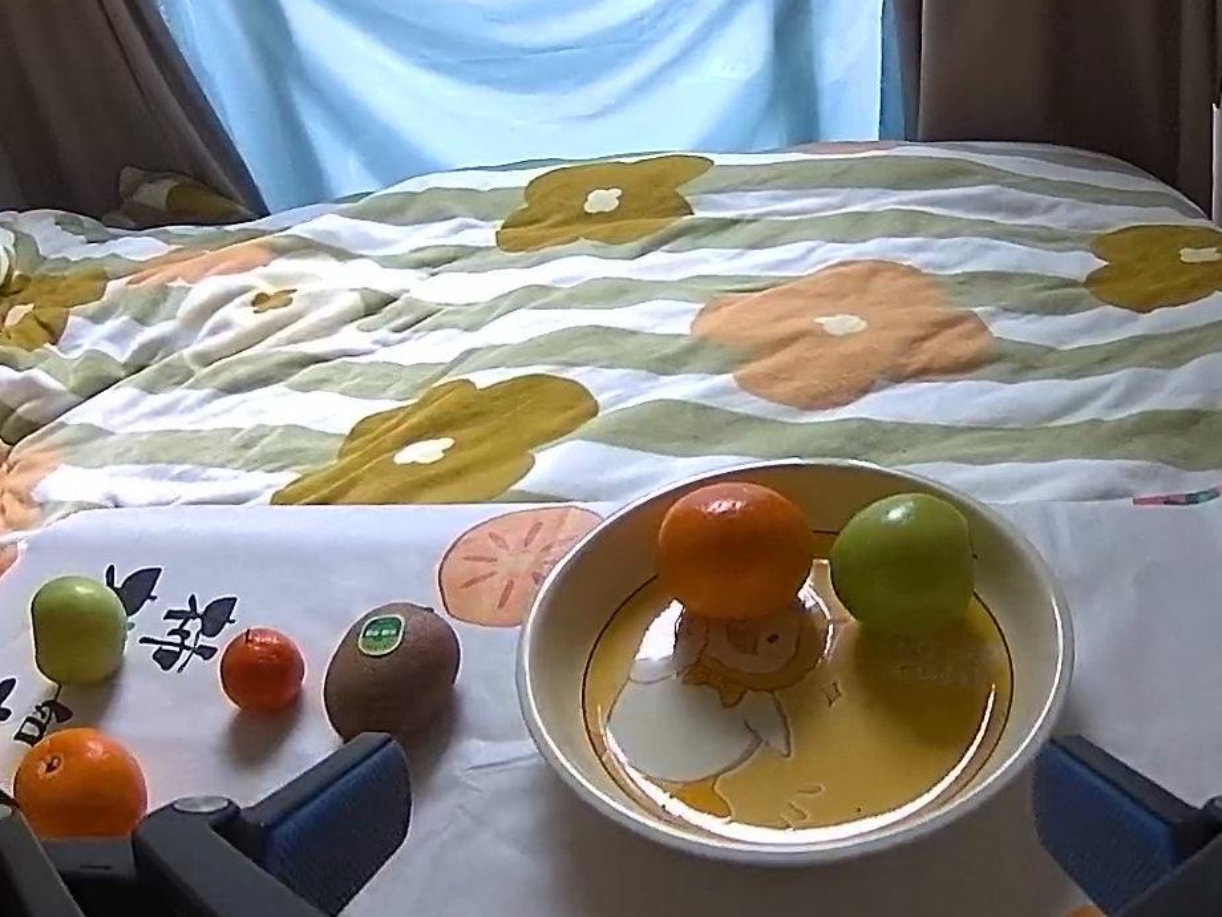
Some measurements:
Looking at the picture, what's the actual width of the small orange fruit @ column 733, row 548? roughly 5.9 centimeters
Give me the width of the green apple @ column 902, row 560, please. roughly 5.3 centimeters
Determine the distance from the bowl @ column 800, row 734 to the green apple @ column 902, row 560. roughly 7.3 centimeters
